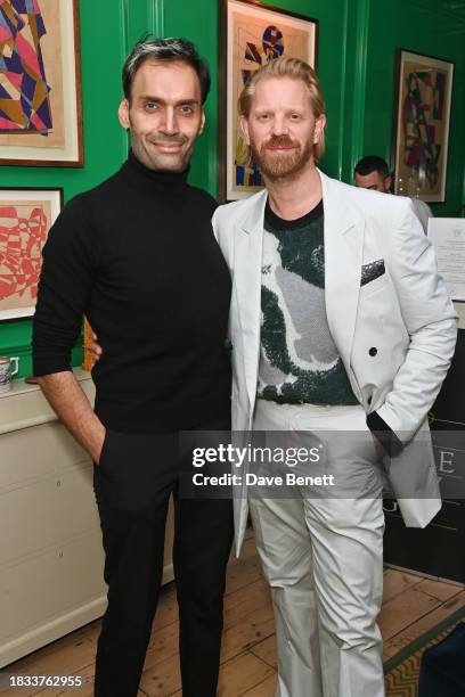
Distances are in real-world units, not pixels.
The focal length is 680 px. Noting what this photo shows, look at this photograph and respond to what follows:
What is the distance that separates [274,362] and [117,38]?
1.69 metres

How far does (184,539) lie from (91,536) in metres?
0.75

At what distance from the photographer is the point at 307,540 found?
6.59 feet

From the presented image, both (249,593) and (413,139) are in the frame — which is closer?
(249,593)

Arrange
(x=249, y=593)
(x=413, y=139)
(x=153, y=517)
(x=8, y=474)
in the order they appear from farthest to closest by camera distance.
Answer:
1. (x=413, y=139)
2. (x=249, y=593)
3. (x=8, y=474)
4. (x=153, y=517)

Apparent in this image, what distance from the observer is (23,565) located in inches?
93.3

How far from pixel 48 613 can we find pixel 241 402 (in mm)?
1224

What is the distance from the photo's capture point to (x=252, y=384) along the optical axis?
6.04 ft

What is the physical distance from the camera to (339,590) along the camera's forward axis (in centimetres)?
180

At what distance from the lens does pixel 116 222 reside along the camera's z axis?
175cm

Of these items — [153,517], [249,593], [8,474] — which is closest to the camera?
[153,517]

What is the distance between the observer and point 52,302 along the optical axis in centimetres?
174

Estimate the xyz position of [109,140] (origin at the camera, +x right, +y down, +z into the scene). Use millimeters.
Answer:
(-505, -857, 2803)

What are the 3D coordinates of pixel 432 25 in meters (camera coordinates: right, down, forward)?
(1.40, -2.27, 4.77)

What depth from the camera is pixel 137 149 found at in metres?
1.83

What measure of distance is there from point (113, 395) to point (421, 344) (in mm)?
831

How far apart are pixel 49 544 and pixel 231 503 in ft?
2.78

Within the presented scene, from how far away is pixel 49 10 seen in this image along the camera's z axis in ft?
8.13

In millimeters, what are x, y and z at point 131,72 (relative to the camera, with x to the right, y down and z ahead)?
(-276, -755, 1859)

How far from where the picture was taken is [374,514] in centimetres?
183

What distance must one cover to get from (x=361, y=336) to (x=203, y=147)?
6.06ft

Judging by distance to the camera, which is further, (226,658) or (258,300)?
(226,658)

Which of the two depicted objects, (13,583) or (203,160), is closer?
(13,583)
